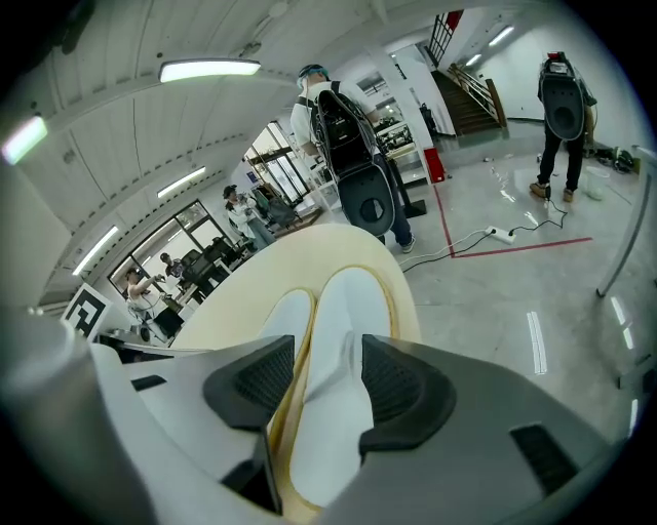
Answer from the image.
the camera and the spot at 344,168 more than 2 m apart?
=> no
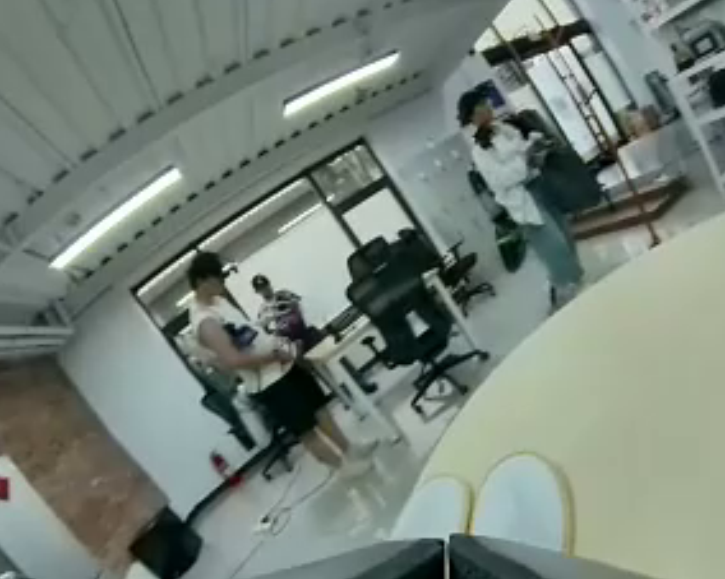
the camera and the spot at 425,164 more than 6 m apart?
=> no
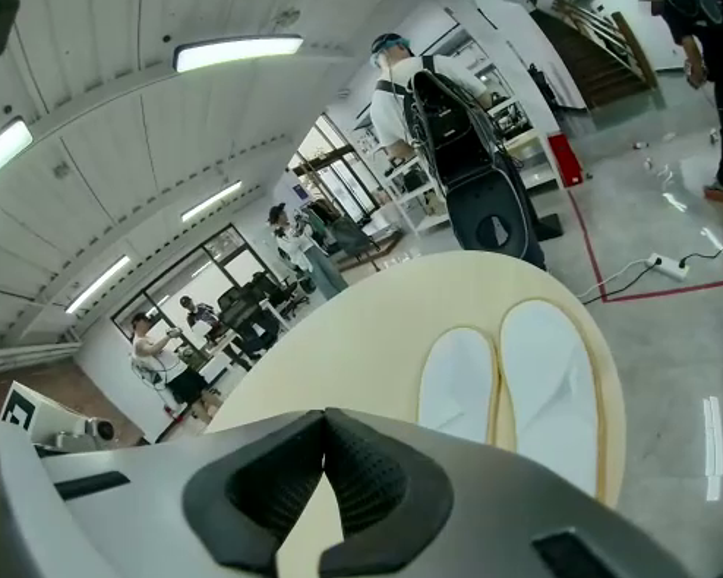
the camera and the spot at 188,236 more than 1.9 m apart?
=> yes
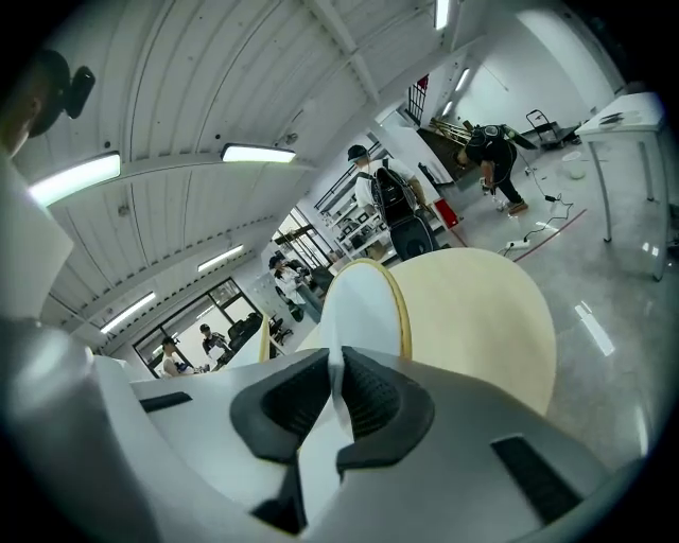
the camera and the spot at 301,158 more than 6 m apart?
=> no
